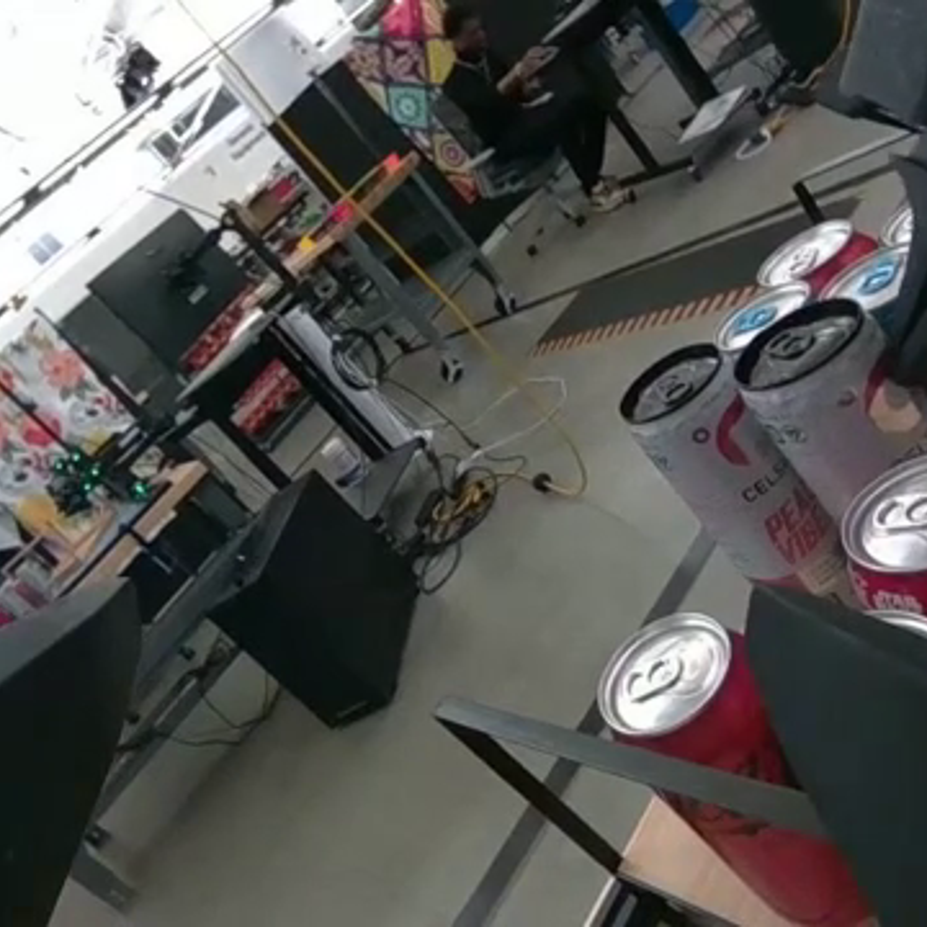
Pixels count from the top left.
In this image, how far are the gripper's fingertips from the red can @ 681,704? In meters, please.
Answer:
0.210
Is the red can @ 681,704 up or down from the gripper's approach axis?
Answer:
down
